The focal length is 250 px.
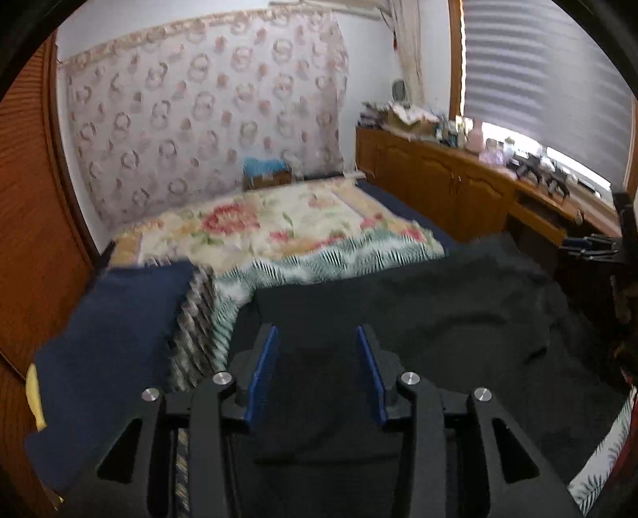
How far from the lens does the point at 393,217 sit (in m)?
1.050

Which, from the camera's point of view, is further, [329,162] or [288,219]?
[329,162]

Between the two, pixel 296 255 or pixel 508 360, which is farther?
pixel 296 255

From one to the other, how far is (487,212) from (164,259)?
1.584 metres

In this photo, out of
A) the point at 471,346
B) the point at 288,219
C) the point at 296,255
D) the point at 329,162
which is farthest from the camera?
the point at 329,162

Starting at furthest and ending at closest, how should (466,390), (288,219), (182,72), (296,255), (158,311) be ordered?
(182,72) > (288,219) > (296,255) > (466,390) > (158,311)

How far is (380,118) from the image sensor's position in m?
1.739

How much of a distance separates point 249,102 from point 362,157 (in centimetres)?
109.8

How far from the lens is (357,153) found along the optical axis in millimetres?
2158

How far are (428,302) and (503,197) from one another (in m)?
1.165

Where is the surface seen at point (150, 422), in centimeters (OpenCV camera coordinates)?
(-4.9, 4.7, 4.8)

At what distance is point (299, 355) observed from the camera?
0.236 m

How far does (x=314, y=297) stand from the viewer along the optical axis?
0.298 m

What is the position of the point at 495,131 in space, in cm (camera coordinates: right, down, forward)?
(117.6, -86.5, 119.0)

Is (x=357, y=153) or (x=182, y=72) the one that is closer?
(x=182, y=72)

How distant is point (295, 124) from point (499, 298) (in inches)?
75.59

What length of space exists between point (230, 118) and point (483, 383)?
1.981 metres

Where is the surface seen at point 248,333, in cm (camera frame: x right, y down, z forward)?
(-7.9, 8.3, 26.4)

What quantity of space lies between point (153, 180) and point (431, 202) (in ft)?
6.583

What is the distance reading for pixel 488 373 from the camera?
204 millimetres

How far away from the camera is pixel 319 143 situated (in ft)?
6.343

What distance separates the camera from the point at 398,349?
24.3 centimetres

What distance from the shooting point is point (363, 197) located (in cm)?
124.0
